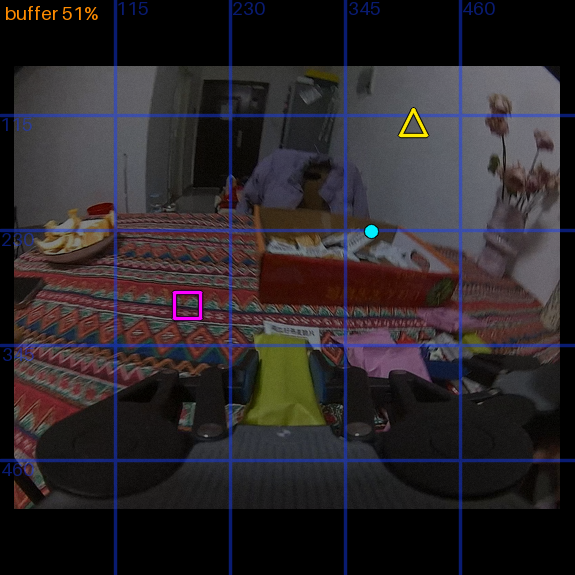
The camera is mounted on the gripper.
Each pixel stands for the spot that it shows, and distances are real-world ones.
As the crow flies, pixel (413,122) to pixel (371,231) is 122.5 cm.
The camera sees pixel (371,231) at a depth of 52.5 cm.
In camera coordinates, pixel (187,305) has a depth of 29.5 cm.
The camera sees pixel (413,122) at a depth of 112.9 cm.
